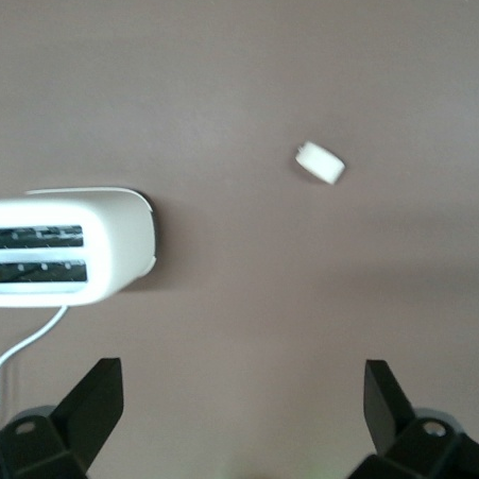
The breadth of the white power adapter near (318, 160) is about 3.9 cm.
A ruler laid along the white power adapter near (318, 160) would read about 6.4 cm.
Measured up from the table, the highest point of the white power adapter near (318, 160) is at 3.6 cm.
